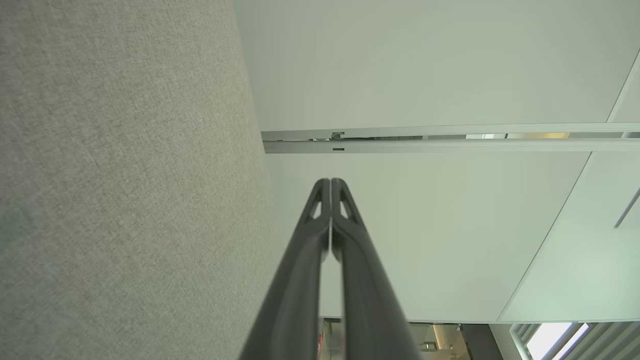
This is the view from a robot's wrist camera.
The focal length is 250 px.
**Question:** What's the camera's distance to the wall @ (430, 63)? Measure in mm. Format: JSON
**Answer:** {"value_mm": 570}

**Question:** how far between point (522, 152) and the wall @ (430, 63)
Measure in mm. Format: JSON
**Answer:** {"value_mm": 353}

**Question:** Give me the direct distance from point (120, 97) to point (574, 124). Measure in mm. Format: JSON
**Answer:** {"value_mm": 902}

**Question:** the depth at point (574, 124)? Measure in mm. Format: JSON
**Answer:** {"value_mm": 602}

